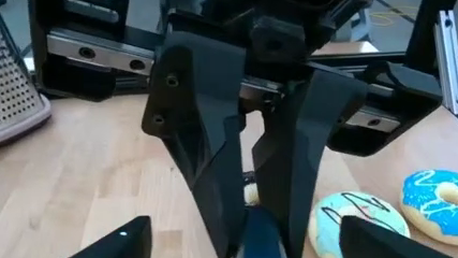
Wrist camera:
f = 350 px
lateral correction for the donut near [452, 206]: Right
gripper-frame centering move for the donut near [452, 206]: Right: 20cm / down: 8cm
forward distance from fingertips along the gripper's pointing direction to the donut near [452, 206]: 18cm
